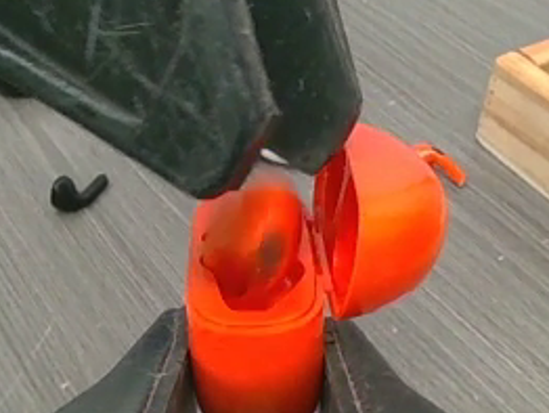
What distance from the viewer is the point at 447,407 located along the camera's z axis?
12.55 inches

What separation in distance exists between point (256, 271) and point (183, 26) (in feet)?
0.127

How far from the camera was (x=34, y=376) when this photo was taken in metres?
0.322

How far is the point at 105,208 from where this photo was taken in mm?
398

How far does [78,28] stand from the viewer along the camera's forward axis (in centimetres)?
9.4

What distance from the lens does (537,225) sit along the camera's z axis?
0.400m

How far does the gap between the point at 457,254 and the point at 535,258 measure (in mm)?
36

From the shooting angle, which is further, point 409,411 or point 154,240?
point 154,240

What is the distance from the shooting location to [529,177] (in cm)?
42.1

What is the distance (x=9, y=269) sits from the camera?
365mm

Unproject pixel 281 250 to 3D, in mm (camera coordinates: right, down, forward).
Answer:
(1, 6, 116)

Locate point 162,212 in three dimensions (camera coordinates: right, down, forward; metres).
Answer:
(-0.054, 0.003, 0.397)

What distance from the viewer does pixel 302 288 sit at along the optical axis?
11.8 cm

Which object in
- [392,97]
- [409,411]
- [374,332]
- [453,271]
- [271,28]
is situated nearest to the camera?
[409,411]

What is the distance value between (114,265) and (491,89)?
0.688ft

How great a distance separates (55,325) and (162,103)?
0.270 metres

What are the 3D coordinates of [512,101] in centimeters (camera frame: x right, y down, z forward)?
(11.9, -5.2, 41.4)

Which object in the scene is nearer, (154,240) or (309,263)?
(309,263)

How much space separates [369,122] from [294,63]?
1.141 ft

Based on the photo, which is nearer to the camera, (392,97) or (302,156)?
(302,156)

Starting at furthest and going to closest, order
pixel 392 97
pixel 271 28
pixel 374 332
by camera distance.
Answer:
pixel 392 97 > pixel 374 332 > pixel 271 28

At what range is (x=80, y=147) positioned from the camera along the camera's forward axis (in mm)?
432
